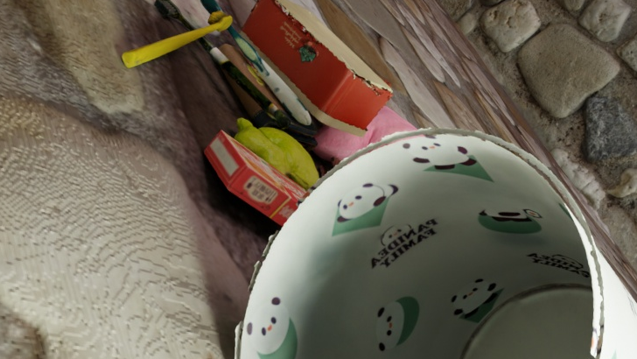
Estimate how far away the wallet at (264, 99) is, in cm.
82.3
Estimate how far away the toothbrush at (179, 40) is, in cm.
72.8
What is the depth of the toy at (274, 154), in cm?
74.5
